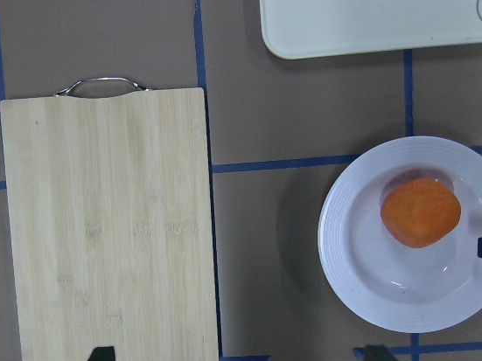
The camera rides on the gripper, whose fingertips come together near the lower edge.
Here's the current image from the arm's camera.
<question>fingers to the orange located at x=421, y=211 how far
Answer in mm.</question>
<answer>~335 mm.</answer>
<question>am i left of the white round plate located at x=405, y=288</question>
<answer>Yes.</answer>
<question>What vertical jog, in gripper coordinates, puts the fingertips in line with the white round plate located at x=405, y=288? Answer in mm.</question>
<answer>Down 70 mm.</answer>
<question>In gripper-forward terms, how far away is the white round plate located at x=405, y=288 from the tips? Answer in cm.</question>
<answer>~31.4 cm.</answer>
